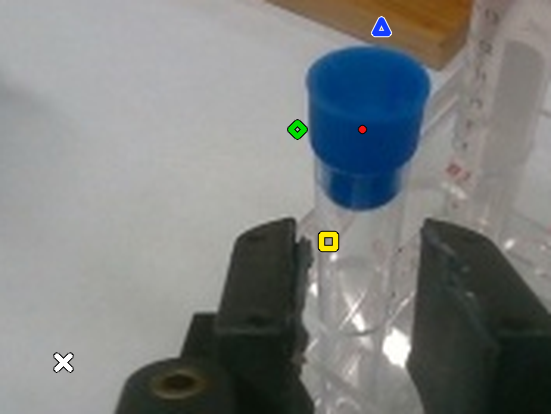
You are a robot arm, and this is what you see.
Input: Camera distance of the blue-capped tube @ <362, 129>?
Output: The depth of the blue-capped tube @ <362, 129> is 73 millimetres.
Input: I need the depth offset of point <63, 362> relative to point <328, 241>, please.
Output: The additional distance from the camera to point <63, 362>, beyond point <328, 241>, is 113 millimetres.
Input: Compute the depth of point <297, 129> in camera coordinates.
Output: From the viewpoint of this photo, point <297, 129> is 253 millimetres away.
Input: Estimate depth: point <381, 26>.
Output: Relative to the camera, point <381, 26> sits at a depth of 269 millimetres.
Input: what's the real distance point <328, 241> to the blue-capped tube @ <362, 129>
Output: Between point <328, 241> and the blue-capped tube @ <362, 129>, the distance is 20 millimetres.
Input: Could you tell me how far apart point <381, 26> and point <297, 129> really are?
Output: A straight line from point <381, 26> to point <297, 129> would be 56 millimetres long.
